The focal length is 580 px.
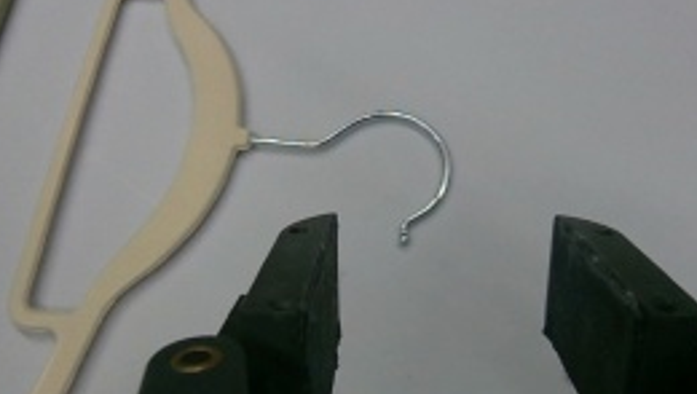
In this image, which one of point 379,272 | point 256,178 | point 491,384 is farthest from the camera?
point 256,178

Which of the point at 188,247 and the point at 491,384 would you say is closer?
the point at 491,384

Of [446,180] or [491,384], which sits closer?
[491,384]

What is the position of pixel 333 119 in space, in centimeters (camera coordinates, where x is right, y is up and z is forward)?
(-0.5, 3.1, 23.6)

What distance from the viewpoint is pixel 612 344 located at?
0.07 meters

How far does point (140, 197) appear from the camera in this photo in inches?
9.18

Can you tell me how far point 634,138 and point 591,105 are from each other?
2.1cm

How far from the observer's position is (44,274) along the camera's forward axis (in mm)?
225

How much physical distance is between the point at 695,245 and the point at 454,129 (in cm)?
9.6

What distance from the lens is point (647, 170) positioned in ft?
0.68

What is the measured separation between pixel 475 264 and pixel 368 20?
120 millimetres

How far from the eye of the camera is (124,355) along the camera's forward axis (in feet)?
0.67

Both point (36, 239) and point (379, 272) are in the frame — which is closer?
point (379, 272)

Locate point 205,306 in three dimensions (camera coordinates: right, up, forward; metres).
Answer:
(-0.050, -0.039, 0.209)

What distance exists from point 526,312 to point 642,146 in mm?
79

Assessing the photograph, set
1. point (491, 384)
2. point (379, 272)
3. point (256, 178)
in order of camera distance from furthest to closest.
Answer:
point (256, 178) > point (379, 272) > point (491, 384)

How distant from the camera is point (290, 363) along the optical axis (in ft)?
0.24

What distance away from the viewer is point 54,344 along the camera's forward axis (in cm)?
21.1

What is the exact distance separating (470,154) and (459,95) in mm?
27

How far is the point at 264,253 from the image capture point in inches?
8.43

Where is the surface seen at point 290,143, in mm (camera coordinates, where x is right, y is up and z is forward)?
(-22, 21, 232)

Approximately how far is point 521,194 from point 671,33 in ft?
0.32

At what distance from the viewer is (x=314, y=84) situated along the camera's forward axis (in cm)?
24.4
